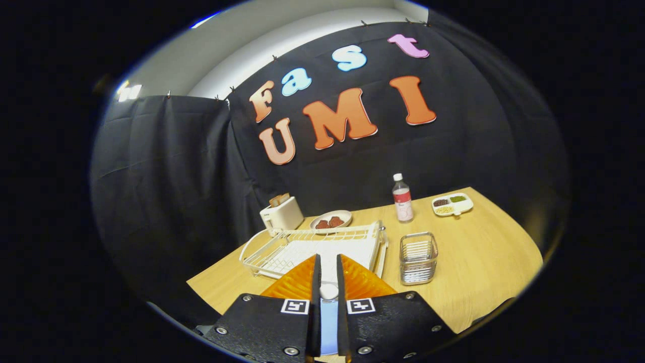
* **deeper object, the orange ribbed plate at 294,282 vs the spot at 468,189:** The spot at 468,189.
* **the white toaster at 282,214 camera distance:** 69 cm.
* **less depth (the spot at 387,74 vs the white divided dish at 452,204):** The white divided dish at 452,204.
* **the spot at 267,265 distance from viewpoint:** 48 cm.
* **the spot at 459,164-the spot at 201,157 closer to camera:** The spot at 459,164.
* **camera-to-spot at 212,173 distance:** 93 cm.
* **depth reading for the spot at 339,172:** 84 cm.
